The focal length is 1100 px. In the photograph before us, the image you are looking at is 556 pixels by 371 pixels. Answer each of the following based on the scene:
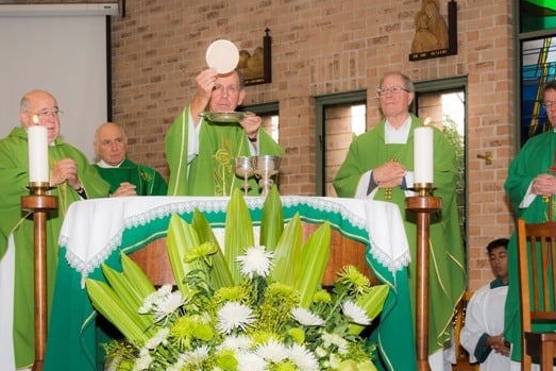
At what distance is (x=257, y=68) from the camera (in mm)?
9976

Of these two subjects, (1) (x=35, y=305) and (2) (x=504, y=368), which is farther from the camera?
(2) (x=504, y=368)

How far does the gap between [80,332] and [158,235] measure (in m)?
0.45

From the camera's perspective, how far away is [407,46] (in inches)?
352

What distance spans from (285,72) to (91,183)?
4220 mm

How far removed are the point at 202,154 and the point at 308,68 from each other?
4.26m

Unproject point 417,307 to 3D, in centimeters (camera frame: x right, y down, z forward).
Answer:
(57, 50, 452)

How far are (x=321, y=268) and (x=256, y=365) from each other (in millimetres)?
542

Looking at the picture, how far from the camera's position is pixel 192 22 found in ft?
34.6

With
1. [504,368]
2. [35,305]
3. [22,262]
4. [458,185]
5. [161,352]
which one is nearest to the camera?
[161,352]

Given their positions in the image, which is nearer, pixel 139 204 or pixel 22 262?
pixel 139 204

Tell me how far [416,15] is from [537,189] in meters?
3.29

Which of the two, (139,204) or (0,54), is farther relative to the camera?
(0,54)

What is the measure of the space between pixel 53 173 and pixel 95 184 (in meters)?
0.89

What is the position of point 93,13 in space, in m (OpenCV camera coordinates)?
(-1.82, -1.70, 10.80)

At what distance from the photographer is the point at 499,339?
23.2 ft

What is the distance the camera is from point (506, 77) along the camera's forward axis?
8.36 m

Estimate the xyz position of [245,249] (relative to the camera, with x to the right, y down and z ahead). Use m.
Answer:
(-0.11, 0.22, 3.77)

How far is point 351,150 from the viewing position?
6150mm

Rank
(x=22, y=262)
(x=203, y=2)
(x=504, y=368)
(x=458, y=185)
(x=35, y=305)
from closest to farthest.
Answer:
(x=35, y=305)
(x=22, y=262)
(x=504, y=368)
(x=458, y=185)
(x=203, y=2)

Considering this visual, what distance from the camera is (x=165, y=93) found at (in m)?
10.7

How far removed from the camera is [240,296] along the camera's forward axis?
11.6ft

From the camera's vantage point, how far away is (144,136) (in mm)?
10872
